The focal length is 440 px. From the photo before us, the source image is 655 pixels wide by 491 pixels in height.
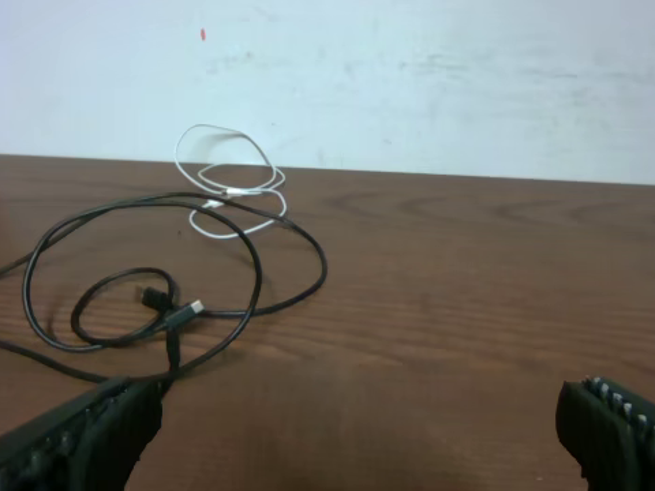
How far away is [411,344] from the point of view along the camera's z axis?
0.333 metres

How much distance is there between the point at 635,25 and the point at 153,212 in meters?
0.594

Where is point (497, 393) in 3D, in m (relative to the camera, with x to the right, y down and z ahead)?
(0.116, 0.101, 0.294)

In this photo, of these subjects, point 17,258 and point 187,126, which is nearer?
point 17,258

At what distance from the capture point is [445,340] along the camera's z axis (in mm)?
337

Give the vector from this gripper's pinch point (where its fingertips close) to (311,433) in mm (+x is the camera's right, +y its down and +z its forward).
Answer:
(-16, 81, 177)

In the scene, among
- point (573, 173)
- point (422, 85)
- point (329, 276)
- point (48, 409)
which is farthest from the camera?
point (573, 173)

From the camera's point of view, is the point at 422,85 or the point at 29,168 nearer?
the point at 422,85

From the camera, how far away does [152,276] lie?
0.408 metres

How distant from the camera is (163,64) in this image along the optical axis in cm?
56.8

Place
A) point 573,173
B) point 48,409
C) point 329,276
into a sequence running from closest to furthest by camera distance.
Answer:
point 48,409
point 329,276
point 573,173

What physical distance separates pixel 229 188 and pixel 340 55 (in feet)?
0.694

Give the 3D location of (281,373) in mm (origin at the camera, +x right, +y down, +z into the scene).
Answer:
(-31, 89, 312)

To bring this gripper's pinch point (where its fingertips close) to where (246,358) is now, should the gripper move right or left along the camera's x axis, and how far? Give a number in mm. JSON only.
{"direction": "left", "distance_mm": 64}

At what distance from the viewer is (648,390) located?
29.2cm

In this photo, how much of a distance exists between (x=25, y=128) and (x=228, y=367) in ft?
1.724

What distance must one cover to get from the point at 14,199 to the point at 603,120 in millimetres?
725

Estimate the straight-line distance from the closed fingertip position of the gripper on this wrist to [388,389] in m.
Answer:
0.217

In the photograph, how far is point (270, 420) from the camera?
0.280 meters

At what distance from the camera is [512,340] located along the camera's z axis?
33.6 cm

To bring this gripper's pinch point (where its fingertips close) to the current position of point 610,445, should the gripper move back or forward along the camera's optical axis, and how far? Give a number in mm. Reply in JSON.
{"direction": "back", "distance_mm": 23}

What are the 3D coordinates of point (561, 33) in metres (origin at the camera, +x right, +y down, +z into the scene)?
(0.276, -0.250, 0.499)

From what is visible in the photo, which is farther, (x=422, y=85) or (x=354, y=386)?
(x=422, y=85)

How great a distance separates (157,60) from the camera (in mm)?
566

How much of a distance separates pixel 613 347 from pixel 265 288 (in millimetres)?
287

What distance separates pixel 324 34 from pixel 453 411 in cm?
44.4

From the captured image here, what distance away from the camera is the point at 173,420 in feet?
0.923
